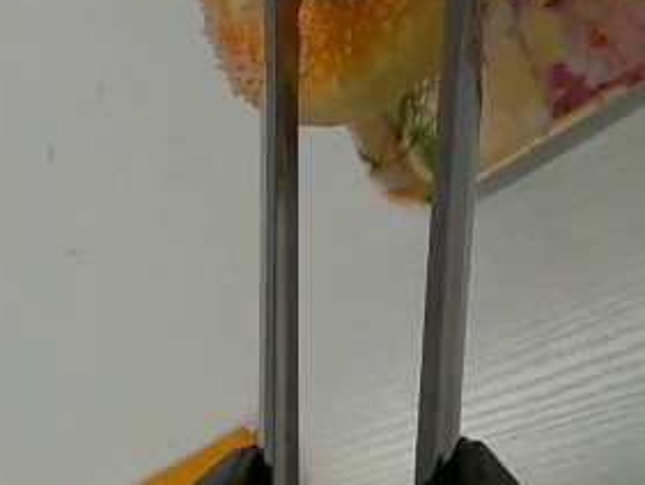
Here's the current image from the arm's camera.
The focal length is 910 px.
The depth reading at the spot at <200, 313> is 38 centimetres.
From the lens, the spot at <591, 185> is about 28 centimetres away.
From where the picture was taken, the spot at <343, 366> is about 34 centimetres away.
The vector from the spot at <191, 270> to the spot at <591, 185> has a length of 18 centimetres.
